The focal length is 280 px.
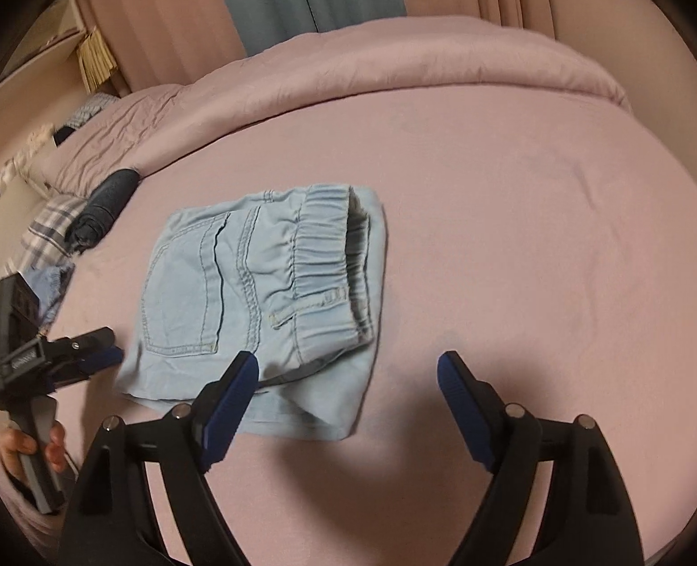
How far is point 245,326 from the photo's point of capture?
0.158 metres

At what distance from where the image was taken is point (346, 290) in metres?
0.147

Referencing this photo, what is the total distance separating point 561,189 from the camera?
0.680ft

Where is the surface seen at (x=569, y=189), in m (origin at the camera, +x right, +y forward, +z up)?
(0.230, 0.205, 0.097)

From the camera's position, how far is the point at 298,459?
0.148 m

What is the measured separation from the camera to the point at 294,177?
0.303 meters

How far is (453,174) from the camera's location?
0.808 ft

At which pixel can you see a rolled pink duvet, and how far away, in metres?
[395, 67], 0.363 metres

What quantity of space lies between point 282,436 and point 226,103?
0.595 m

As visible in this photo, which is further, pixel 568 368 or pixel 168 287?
pixel 168 287

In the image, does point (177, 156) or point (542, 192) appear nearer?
point (542, 192)

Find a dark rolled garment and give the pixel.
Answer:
[105,206]

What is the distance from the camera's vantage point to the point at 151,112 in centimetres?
76.1

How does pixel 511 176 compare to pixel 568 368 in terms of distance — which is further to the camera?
pixel 511 176

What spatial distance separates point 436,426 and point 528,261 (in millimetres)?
137

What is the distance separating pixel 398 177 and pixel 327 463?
0.256 meters

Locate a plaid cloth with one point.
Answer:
(51, 228)

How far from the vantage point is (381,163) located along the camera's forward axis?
280 millimetres

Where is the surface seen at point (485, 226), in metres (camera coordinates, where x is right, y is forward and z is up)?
(0.113, 0.203, 0.047)

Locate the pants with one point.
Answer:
(261,295)

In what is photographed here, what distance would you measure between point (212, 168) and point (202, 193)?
8.7cm
